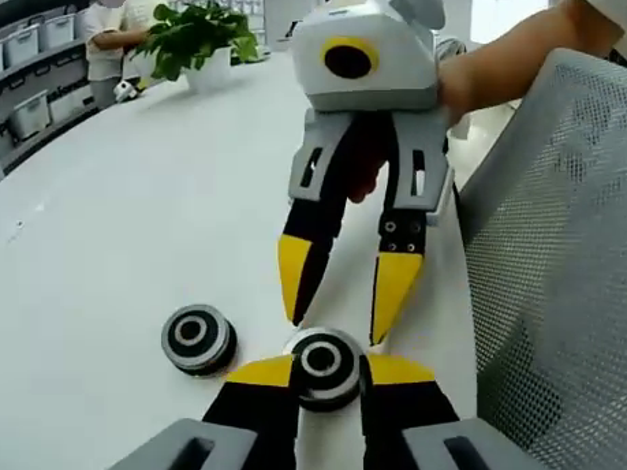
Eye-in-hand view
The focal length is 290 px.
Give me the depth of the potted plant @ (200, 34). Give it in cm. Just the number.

60

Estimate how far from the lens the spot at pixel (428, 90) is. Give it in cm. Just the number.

13

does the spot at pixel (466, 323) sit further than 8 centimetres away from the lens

yes

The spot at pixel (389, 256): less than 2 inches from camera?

no

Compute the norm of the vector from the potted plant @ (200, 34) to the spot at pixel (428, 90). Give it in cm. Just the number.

76

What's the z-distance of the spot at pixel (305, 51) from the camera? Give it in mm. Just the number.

121

